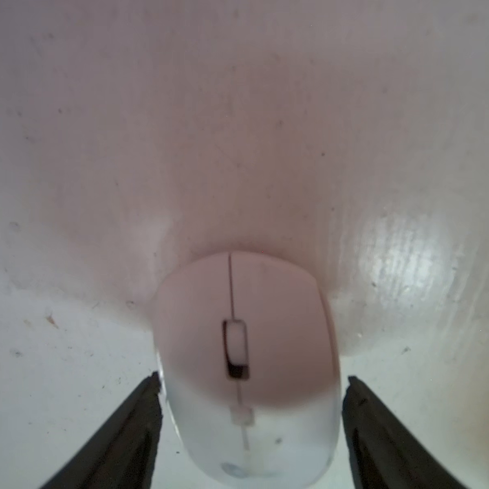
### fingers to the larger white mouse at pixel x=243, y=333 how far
Something like 30 mm.

